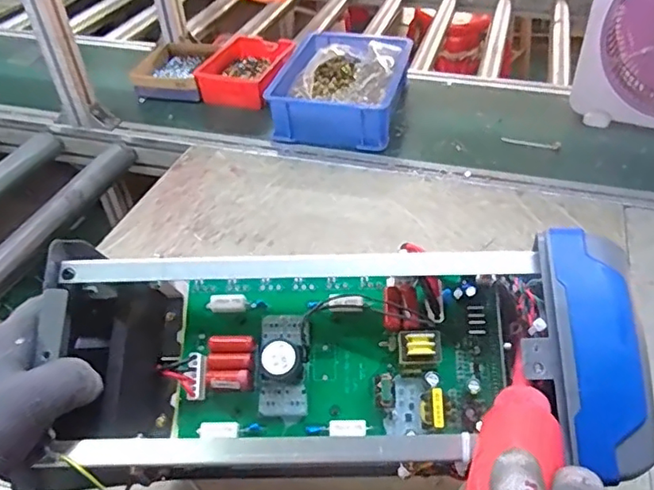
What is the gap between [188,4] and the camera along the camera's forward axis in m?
1.858

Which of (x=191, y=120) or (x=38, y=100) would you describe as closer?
(x=191, y=120)

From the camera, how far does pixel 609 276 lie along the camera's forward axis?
0.327 meters

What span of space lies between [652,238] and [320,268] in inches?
24.52

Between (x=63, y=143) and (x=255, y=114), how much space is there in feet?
1.219

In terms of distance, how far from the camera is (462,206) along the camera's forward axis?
85.9 centimetres

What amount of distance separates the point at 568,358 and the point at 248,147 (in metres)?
0.806

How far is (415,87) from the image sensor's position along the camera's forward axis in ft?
3.911

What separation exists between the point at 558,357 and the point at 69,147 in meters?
1.069

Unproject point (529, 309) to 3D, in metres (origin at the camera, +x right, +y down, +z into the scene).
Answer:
(0.122, 0.039, 0.333)

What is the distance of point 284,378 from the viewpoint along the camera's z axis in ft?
1.212

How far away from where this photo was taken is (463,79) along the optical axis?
122.3cm

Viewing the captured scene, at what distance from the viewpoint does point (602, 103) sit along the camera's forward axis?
1.019 m

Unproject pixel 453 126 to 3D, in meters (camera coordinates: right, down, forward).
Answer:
(0.234, -0.215, 1.045)

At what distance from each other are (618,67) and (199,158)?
2.443 ft

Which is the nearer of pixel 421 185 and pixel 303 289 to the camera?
pixel 303 289

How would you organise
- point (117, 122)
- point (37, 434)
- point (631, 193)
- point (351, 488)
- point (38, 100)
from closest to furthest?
point (37, 434) < point (351, 488) < point (631, 193) < point (117, 122) < point (38, 100)

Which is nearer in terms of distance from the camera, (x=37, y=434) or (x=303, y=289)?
(x=37, y=434)

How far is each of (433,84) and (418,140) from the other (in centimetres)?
25.1

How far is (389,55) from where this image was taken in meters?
1.067

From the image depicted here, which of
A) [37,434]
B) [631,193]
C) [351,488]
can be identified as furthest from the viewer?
[631,193]

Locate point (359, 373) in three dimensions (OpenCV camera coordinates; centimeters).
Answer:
(2.3, 8.6, 37.3)

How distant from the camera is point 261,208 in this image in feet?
2.854
